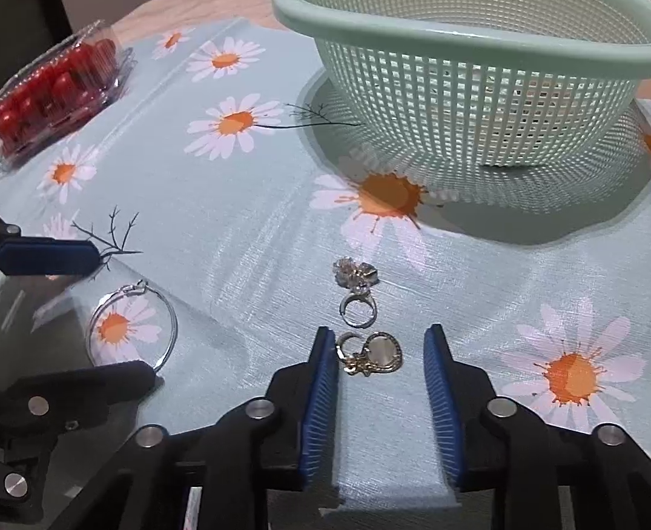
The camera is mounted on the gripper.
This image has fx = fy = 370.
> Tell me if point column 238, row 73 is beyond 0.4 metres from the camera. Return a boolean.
False
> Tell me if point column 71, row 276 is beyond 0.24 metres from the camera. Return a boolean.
False
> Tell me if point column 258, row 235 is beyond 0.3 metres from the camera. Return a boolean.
False
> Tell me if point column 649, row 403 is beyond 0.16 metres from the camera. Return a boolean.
False
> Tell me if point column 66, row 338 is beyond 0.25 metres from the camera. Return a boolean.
False
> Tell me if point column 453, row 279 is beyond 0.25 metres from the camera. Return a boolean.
False
